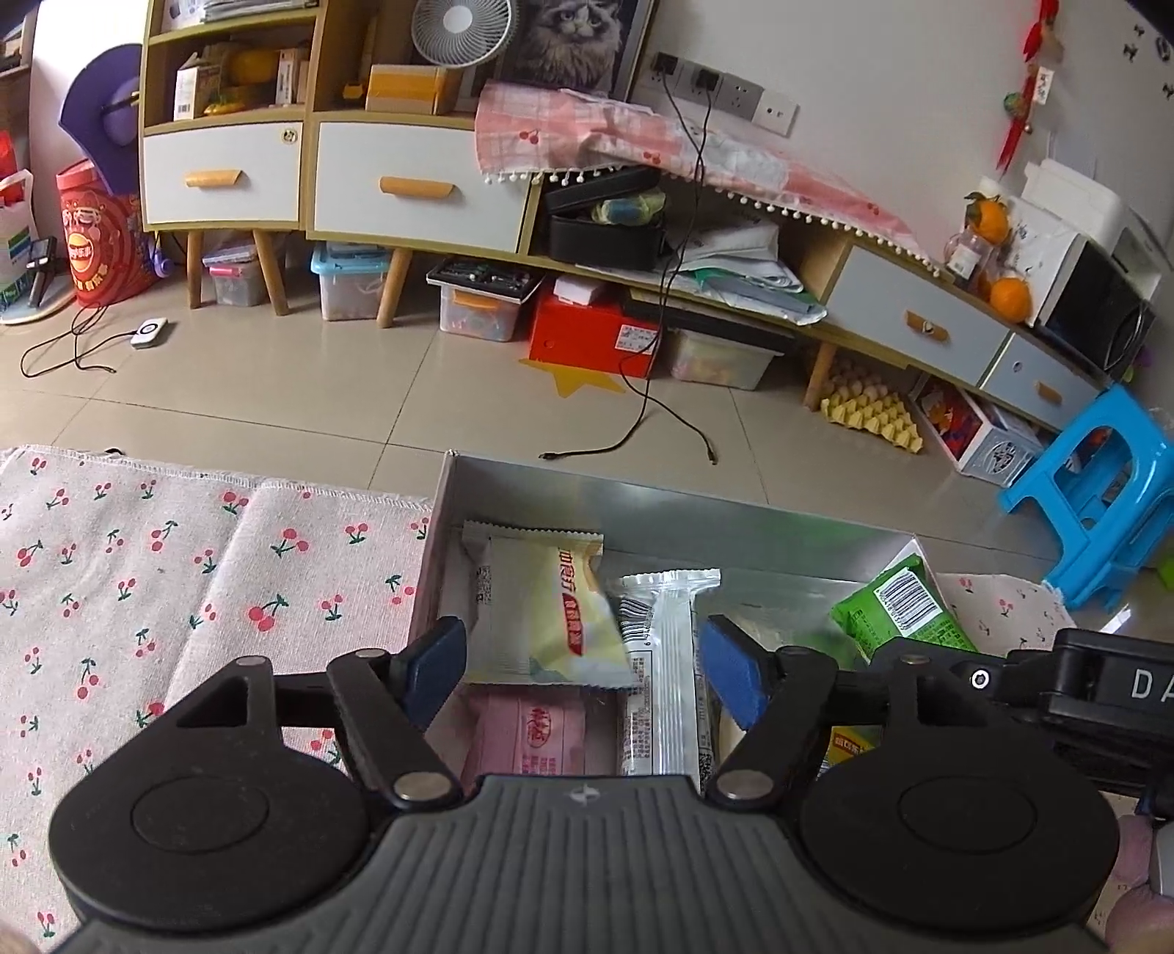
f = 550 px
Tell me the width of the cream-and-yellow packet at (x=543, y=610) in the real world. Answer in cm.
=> 5.2
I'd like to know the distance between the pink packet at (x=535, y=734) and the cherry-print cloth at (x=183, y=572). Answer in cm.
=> 16.6
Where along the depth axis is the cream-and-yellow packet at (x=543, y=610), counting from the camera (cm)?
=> 20.0
